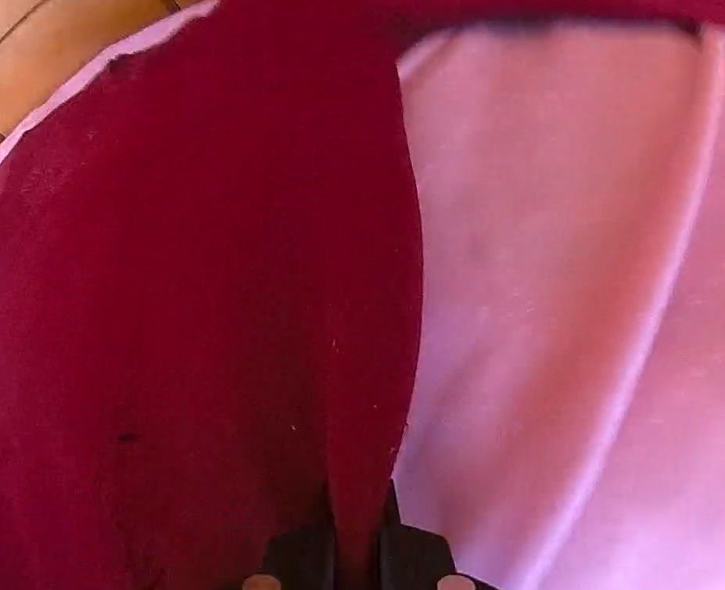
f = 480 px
Give me the depth of the shirt near <195, 246>.
21.1 centimeters
At which pixel can you see a pink cloth, and how far away, in centimeters?
<703, 325>, 12.4 centimeters
